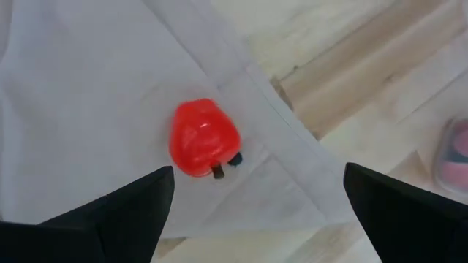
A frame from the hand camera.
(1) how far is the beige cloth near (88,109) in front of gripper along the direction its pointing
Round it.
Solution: About 0.09m
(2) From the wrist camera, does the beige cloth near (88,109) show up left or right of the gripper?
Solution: Left
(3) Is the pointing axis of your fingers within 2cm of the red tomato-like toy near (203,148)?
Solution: Nope
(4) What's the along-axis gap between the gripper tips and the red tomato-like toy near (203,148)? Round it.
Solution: About 0.06m
